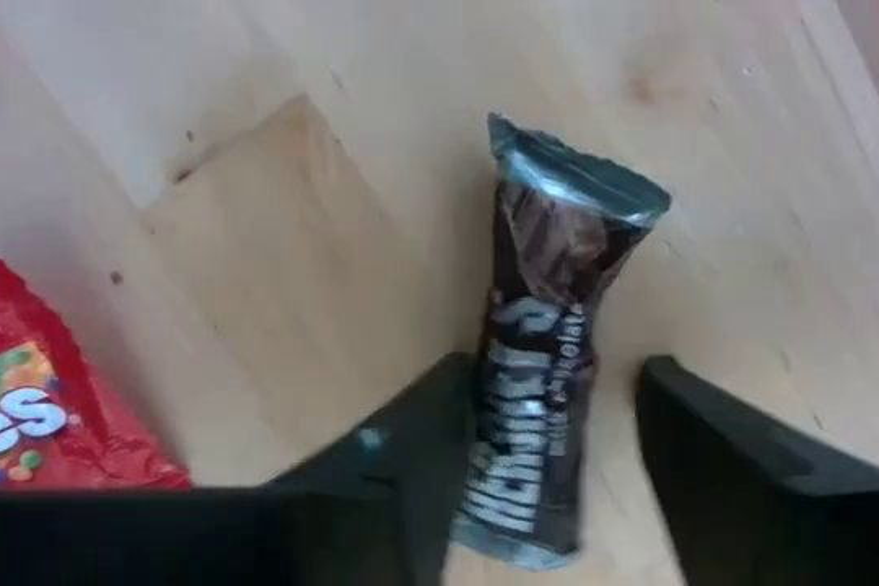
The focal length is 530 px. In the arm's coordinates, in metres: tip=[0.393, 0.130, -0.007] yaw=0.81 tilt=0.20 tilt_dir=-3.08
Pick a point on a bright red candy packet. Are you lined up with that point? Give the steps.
Bright red candy packet: at (75, 441)
Where the gripper would land: (564, 381)
Gap right in the image ~ -0.099 m
Gap up in the image ~ -0.013 m
Image right, in the arm's axes = (cos(yaw), sin(yaw)) = (cos(0.81), sin(0.81)) = (0.689, 0.724)
Image up, in the arm's axes = (-sin(yaw), cos(yaw)) = (-0.724, 0.689)
Move = gap right * image right + gap up * image up = -0.099 * (0.689, 0.724) + (-0.013) * (-0.724, 0.689) = (-0.059, -0.081) m
New position = tip + move = (0.393, 0.130) + (-0.059, -0.081) = (0.334, 0.049) m
Distance to move = sqrt((-0.059)**2 + (-0.081)**2) = 0.100 m
Lined up (within 0.02 m)? 0.100 >= 0.02, so no
